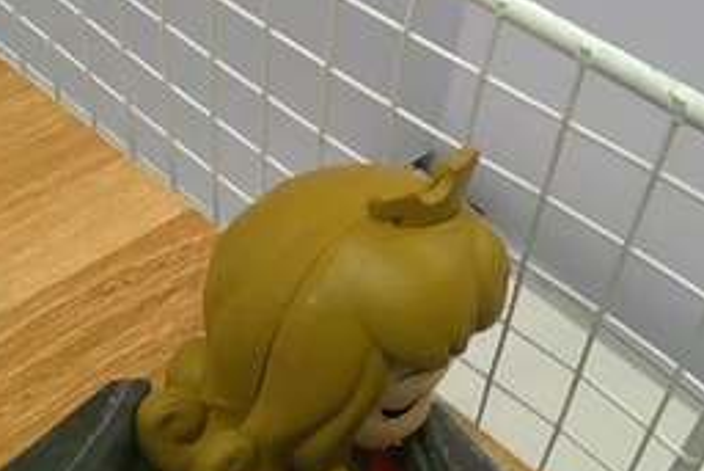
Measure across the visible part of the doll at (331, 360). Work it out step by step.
Physical span ≈ 2.8 cm
Opposite edges: (203, 309), (431, 401)
Span in pixels = sqrt((431 - 203)^2 + (401 - 309)^2) = 246 px
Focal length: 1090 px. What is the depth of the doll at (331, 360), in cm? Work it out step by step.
Distance from the camera = focal length * physical span / span in pixels = 1090 * 2.8 / 246 = 12.4 cm
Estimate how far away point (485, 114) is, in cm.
84.8
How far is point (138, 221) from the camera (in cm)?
19.9
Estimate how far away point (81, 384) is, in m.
0.17
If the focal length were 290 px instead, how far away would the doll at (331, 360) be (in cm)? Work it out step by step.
Distance from the camera = focal length * physical span / span in pixels = 290 * 2.8 / 246 = 3.3 cm
